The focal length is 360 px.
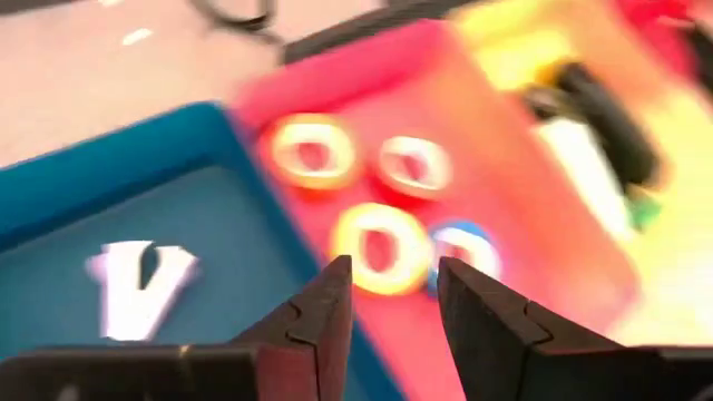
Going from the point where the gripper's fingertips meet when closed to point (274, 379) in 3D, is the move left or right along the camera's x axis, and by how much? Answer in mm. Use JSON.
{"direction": "left", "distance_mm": 20}

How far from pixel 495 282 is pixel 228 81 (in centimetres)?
26.4

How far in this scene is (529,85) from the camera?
0.358m

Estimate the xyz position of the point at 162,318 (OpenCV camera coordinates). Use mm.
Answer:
(-118, 68, 215)

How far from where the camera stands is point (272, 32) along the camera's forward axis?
0.309m

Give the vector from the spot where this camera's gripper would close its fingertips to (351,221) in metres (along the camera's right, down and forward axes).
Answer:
(-0.015, -0.008, 0.141)

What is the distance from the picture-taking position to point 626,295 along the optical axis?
263mm

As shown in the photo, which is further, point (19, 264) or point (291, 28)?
point (291, 28)

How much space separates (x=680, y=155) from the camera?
0.350m

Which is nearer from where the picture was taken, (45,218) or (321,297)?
(321,297)

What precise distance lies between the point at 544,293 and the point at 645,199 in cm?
15.4

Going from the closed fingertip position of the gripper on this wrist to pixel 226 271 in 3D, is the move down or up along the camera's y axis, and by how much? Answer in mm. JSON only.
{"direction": "down", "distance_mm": 24}

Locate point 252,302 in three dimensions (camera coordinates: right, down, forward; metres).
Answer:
(-0.068, 0.062, 0.231)

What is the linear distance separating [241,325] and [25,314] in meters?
0.116

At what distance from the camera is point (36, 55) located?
252 mm

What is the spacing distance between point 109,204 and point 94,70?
10.9 cm

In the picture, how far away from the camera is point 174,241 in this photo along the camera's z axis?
0.756ft

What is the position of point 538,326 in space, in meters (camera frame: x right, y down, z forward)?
(0.032, 0.022, 0.064)

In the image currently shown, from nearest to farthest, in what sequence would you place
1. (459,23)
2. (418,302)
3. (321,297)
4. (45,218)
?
(321,297)
(45,218)
(418,302)
(459,23)

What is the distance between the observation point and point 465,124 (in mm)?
321

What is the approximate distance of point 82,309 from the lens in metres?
0.206

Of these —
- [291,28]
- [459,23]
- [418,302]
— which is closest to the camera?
[418,302]

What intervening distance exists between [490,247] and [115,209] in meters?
0.256

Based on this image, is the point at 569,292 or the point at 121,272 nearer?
the point at 121,272

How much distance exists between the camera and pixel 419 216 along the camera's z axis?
28.2 centimetres

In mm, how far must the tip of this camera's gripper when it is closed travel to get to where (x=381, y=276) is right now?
128

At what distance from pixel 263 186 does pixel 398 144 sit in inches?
4.55
